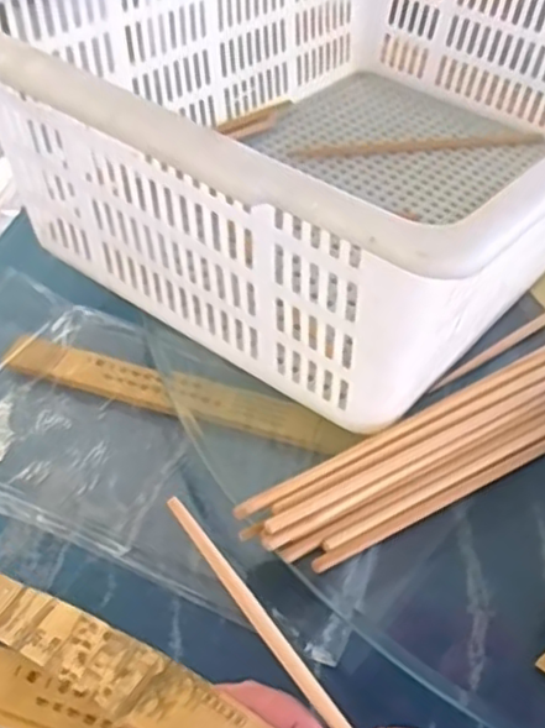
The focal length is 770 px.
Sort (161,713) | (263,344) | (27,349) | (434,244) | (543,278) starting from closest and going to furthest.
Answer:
(161,713) → (434,244) → (263,344) → (27,349) → (543,278)

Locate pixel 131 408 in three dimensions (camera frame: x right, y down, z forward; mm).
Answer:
(-93, 31, 517)

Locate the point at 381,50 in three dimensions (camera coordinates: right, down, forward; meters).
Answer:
(0.107, -0.302, 0.791)

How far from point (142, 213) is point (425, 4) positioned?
0.430 m

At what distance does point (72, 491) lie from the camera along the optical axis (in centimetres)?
47.1

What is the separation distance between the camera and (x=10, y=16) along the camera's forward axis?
50.9cm

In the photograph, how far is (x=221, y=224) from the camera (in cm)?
43.1

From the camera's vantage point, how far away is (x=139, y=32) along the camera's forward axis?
597 millimetres

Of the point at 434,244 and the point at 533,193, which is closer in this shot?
the point at 434,244

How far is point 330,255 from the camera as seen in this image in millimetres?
387

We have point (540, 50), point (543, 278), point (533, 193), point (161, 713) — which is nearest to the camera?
point (161, 713)

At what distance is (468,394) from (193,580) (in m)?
0.202

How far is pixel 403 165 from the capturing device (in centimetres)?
69.1

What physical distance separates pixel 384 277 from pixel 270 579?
18.9 cm

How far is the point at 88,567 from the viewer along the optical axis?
1.436 feet

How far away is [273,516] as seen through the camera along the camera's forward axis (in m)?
0.407

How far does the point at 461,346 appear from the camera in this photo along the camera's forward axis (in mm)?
513

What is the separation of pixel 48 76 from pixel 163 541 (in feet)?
0.844

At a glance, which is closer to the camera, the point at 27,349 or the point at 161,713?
the point at 161,713

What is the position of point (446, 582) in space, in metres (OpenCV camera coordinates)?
(0.101, 0.127, 0.434)

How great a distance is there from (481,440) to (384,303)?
4.87 inches

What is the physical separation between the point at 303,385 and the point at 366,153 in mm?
306
